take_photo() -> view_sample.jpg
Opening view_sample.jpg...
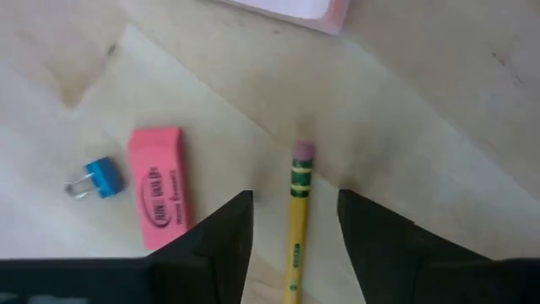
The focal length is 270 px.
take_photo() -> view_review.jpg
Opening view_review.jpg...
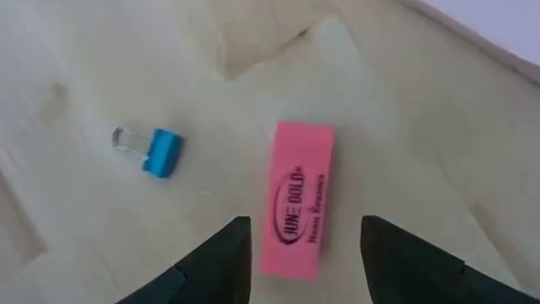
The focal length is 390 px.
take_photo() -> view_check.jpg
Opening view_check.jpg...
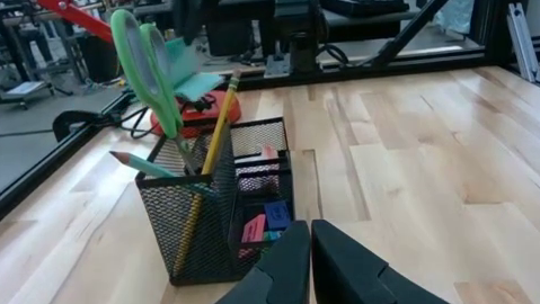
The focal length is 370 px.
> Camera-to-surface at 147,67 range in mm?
293 mm
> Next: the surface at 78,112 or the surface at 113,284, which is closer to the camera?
the surface at 113,284
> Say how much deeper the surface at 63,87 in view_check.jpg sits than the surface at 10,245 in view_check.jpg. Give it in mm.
3161 mm
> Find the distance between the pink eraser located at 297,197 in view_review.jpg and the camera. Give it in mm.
133 mm
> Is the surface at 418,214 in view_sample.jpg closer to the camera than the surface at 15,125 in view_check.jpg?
yep
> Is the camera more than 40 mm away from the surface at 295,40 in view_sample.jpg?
yep
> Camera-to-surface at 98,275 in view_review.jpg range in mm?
142 mm
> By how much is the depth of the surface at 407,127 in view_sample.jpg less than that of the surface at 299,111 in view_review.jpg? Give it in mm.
39 mm
